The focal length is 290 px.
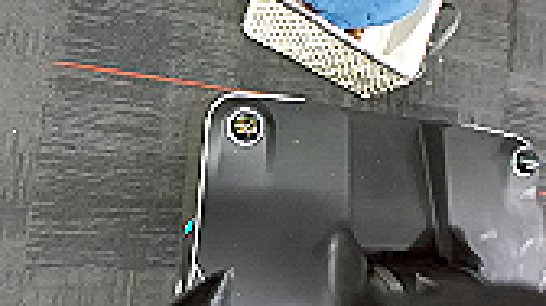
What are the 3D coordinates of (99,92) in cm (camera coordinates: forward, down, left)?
(62.0, -14.6, 36.4)

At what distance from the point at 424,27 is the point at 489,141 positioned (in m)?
0.292

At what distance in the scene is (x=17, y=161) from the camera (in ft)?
1.901

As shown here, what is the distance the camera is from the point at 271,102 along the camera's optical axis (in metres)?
0.448

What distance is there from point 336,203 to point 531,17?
3.546 feet

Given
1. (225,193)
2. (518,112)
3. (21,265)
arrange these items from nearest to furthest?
(225,193) → (21,265) → (518,112)

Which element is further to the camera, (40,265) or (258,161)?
(40,265)

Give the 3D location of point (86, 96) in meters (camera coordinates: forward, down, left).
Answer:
(0.614, -0.138, 0.387)

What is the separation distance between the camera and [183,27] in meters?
0.670

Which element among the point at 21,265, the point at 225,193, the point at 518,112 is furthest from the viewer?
the point at 518,112

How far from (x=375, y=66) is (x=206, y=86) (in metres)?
0.382

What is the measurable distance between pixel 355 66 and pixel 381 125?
0.182m

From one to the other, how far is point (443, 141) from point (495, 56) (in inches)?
25.38

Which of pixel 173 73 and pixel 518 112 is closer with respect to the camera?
pixel 173 73

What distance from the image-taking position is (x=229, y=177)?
0.407 metres

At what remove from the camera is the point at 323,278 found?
42.2 centimetres

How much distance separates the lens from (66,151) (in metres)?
0.603

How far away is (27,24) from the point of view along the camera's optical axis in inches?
23.07

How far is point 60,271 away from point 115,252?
10.8cm

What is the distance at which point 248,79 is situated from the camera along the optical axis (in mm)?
712

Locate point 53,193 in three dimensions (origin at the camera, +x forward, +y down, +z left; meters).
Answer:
(0.596, 0.067, 0.443)

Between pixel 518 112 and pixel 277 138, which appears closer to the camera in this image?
pixel 277 138

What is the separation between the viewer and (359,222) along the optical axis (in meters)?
0.482
